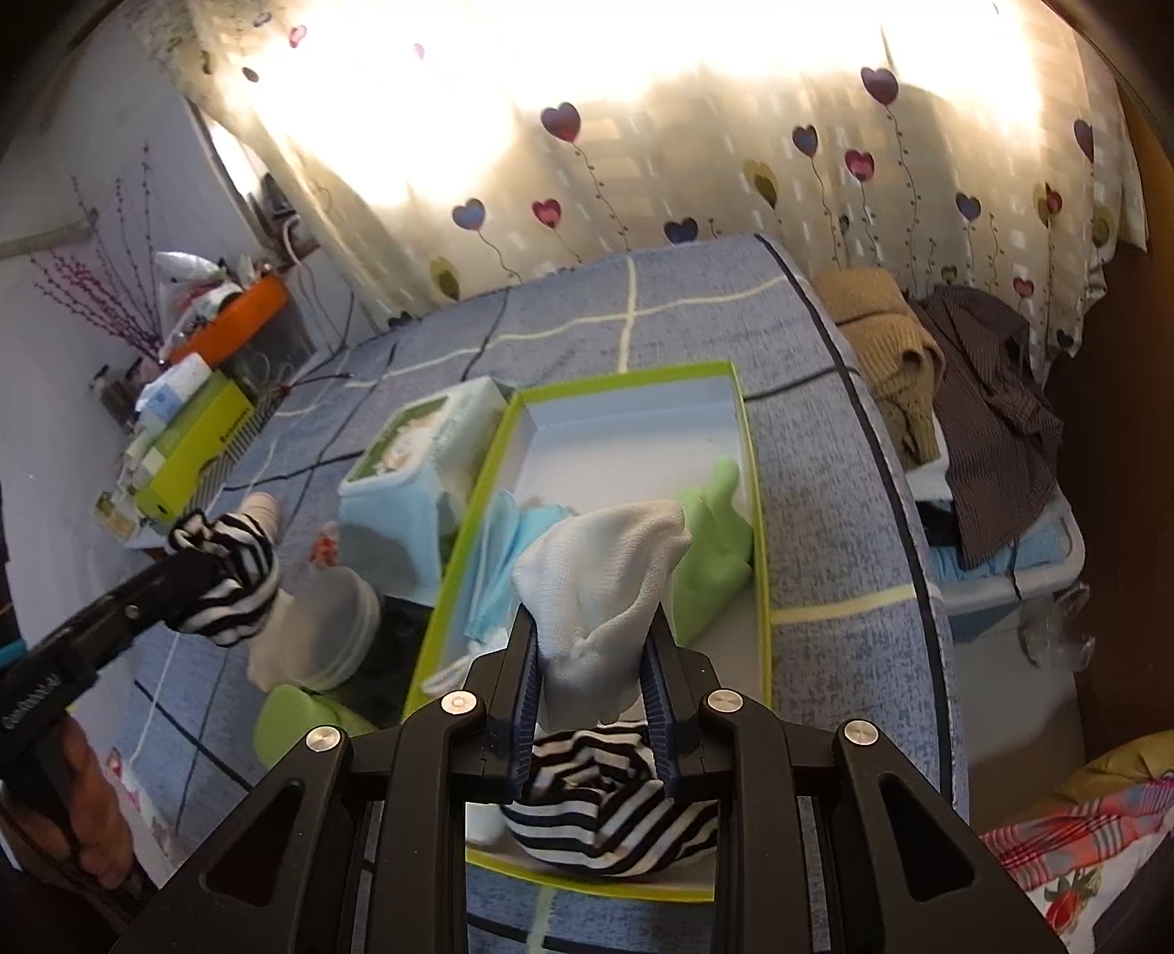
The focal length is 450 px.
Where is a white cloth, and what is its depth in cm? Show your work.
Pixel: (593, 581)
Endpoints: (593, 511), (628, 707)
Size in the image = √((628 − 593)² + (707 − 511)²) = 199 px
Real size ≈ 5.2 cm
Depth = focal length × real size / size in the image = 450 × 5.2 / 199 = 11.8 cm
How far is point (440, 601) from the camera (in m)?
0.22
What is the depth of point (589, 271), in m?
0.52
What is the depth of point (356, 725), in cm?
18.6
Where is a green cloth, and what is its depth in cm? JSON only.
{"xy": [711, 571], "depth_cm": 18.8}
